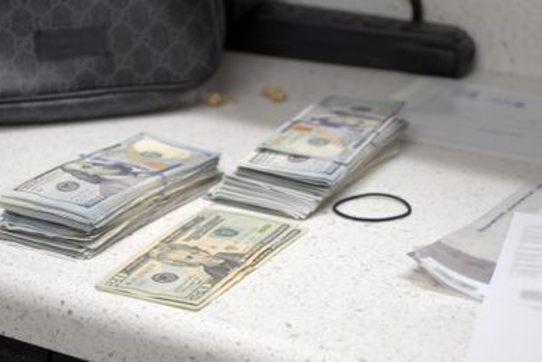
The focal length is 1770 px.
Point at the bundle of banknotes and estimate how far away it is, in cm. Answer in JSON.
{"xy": [105, 196], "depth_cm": 110.7}
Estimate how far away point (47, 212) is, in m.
1.095
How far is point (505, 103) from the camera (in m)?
1.341
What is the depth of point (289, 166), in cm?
115.8
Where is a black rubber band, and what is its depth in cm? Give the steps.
Pixel: (372, 219)
Edges: (332, 208), (411, 208)
Apparent size = 411 - 332 = 79 px
True size ≈ 5.1 cm
Distance from the camera = focal length × true size / apparent size = 1770 × 5.1 / 79 = 114.3 cm
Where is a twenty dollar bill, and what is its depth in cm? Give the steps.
Pixel: (200, 258)
Edges: (100, 289), (293, 225)
Apparent size = √((293 - 100)² + (289 - 225)²) = 203 px
True size ≈ 12.4 cm
Distance from the camera = focal length × true size / apparent size = 1770 × 12.4 / 203 = 108.1 cm
